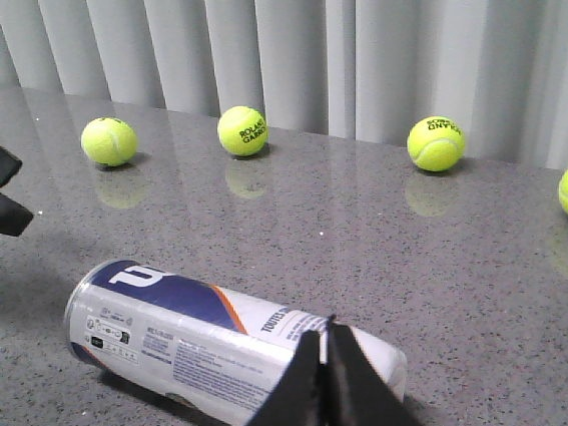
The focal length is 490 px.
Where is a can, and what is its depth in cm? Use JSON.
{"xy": [210, 346], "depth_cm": 27.7}
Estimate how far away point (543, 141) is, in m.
0.648
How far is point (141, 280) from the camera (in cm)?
31.9
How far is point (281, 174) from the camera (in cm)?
65.0
